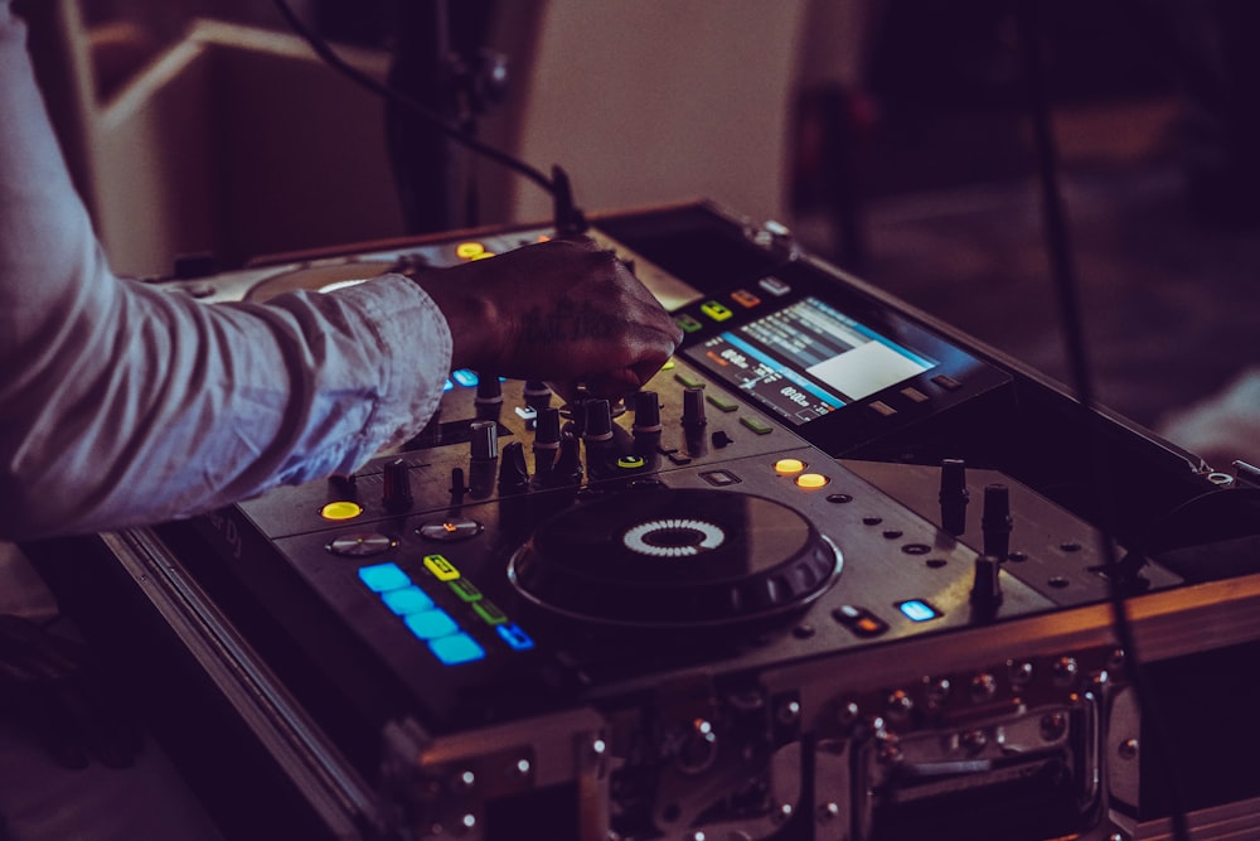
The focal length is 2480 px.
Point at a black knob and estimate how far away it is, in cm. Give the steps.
Pixel: (954, 496)
Edge pixels: (953, 459), (954, 533)
Size in the image = √((954 − 953)² + (533 − 459)²) = 74 px
True size ≈ 3.5 cm
Depth = focal length × true size / size in the image = 2480 × 3.5 / 74 = 117.3 cm
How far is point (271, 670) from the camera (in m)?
1.106
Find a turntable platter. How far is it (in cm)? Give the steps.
Pixel: (674, 560)
Edge pixels: (510, 565), (838, 555)
Size in the image = √((838 − 510)² + (565 − 555)²) = 328 px
True size ≈ 14.1 cm
Depth = focal length × true size / size in the image = 2480 × 14.1 / 328 = 106.6 cm
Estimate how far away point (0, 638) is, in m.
1.238
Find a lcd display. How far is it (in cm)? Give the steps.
Pixel: (808, 361)
Edge pixels: (694, 353), (936, 363)
Size in the image = √((936 − 694)² + (363 − 353)²) = 242 px
True size ≈ 12.7 cm
Depth = focal length × true size / size in the image = 2480 × 12.7 / 242 = 130.1 cm
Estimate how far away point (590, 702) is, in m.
0.988
